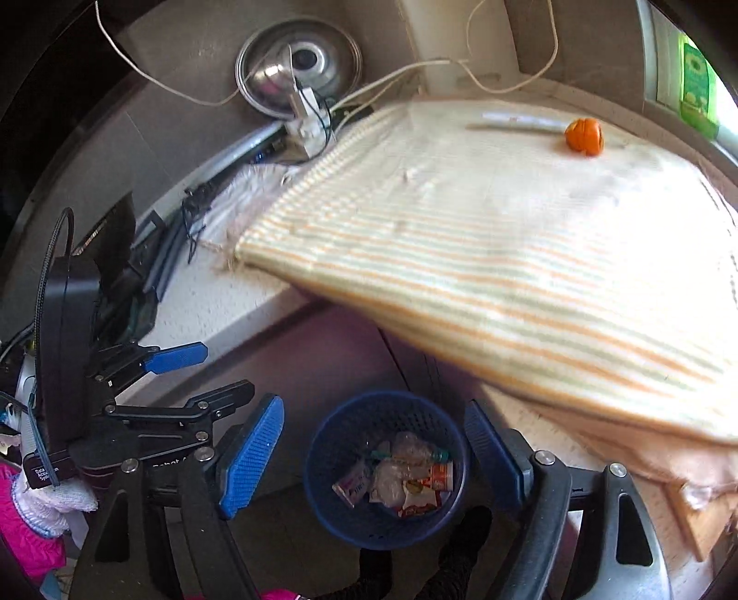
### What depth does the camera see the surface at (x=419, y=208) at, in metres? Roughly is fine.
0.23 metres

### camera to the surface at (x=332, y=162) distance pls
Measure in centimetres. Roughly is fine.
33 centimetres

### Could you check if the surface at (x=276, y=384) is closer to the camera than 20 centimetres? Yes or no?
No

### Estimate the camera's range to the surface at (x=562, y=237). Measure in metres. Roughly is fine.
0.16 metres

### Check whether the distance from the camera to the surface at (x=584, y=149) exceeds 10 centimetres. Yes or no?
Yes

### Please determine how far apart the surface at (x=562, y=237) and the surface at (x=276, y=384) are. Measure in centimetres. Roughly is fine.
37 centimetres

